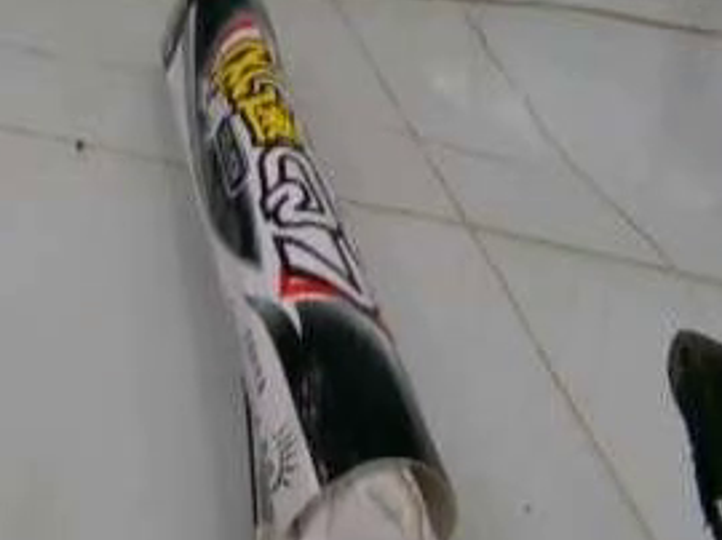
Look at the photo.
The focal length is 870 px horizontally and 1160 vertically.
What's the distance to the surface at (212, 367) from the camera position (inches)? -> 7.8 inches
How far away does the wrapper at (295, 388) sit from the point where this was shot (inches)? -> 6.1 inches
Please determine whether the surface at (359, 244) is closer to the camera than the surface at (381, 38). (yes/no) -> yes
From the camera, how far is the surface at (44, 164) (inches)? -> 9.9 inches
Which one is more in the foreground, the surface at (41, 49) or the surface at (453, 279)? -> the surface at (453, 279)
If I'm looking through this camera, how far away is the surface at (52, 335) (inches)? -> 7.9 inches
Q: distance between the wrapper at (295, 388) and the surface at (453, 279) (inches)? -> 3.2 inches
